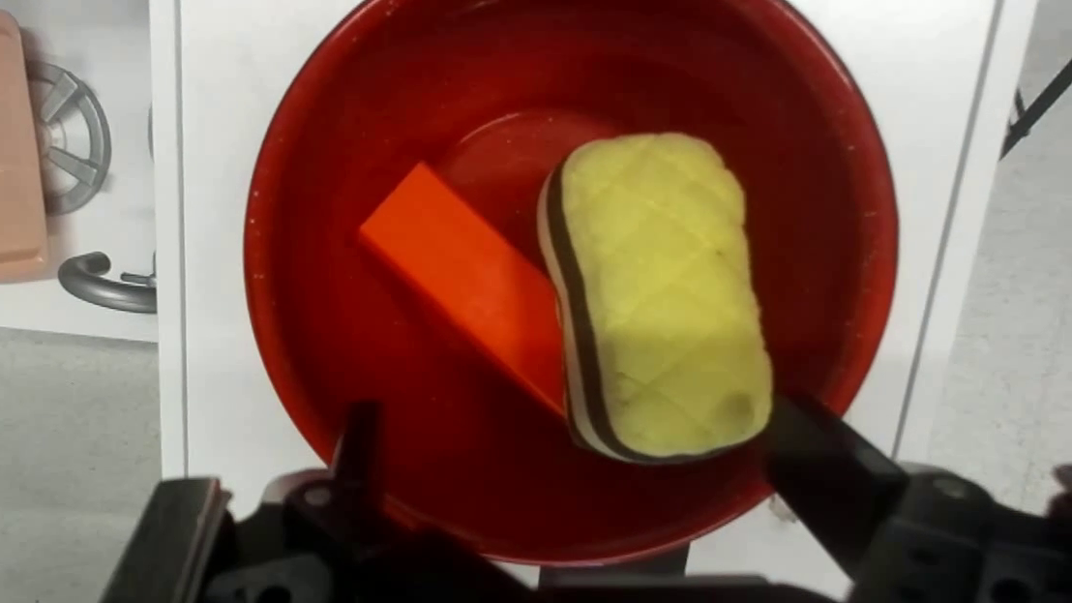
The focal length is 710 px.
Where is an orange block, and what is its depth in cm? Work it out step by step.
Pixel: (437, 243)
Opposite edges: (456, 326), (521, 256)
Apparent size = √((521 - 456)² + (326 - 256)²) = 96 px
True size ≈ 2.8 cm
Depth = focal length × true size / apparent size = 710 × 2.8 / 96 = 20.7 cm
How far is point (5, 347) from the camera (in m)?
1.204
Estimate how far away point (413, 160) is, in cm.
22.1
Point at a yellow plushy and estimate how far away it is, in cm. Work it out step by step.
Pixel: (643, 245)
Opposite edges: (629, 135), (680, 461)
Apparent size = √((680 - 629)² + (461 - 135)²) = 330 px
True size ≈ 8.4 cm
Depth = focal length × true size / apparent size = 710 × 8.4 / 330 = 18.1 cm
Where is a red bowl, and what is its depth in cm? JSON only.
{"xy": [472, 85], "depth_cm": 20.8}
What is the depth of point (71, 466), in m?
1.234
